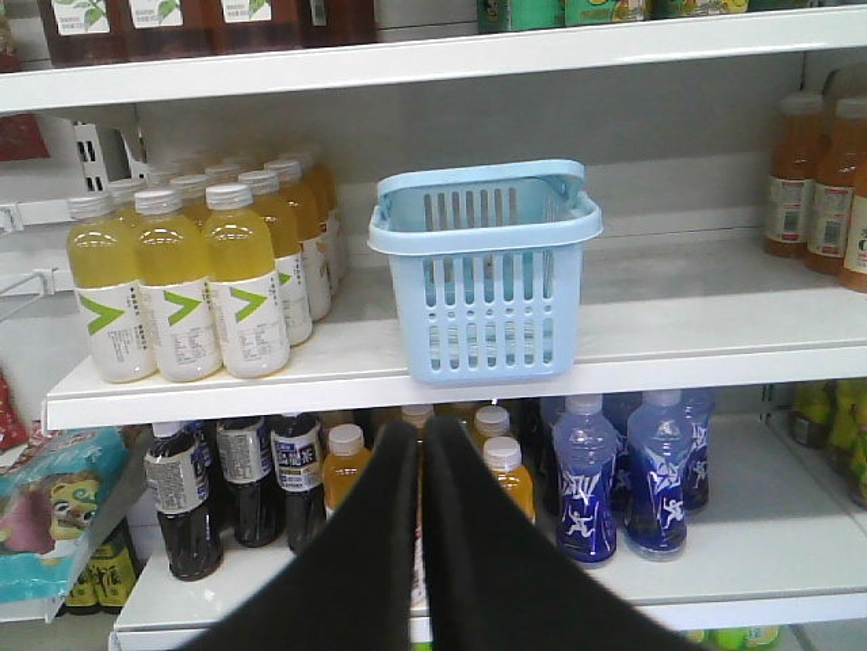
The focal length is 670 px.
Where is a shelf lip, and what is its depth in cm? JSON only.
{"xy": [795, 30], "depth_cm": 52.8}
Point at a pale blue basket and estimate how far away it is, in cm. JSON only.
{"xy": [482, 243], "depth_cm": 53.7}
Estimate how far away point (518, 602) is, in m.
0.065
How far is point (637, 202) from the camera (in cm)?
94.1
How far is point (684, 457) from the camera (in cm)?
76.2
